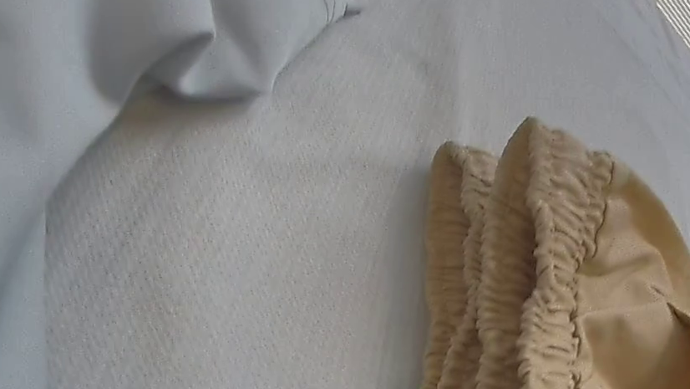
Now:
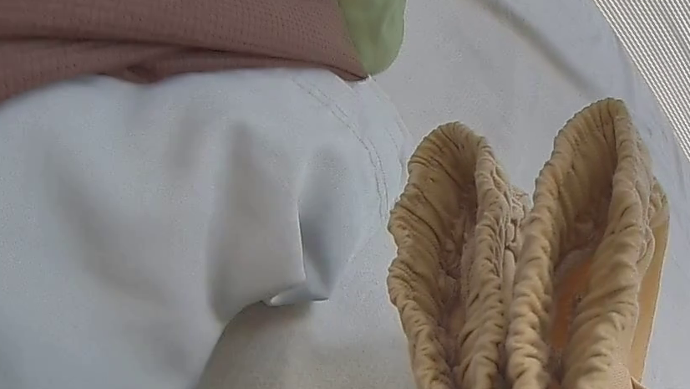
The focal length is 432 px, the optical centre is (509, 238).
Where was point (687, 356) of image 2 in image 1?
out of view
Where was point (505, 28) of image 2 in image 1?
out of view
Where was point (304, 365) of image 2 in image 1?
[243, 177]
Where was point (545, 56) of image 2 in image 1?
out of view
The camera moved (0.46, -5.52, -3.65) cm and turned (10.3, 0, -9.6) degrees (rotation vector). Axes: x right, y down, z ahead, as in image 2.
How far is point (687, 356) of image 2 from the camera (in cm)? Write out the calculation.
Match in image 1: out of view, so can't triangulate
Depth by eye ≈ 47.9 cm
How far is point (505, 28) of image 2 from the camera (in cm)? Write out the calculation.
Match in image 1: out of view, so can't triangulate
Depth by eye ≈ 39.6 cm
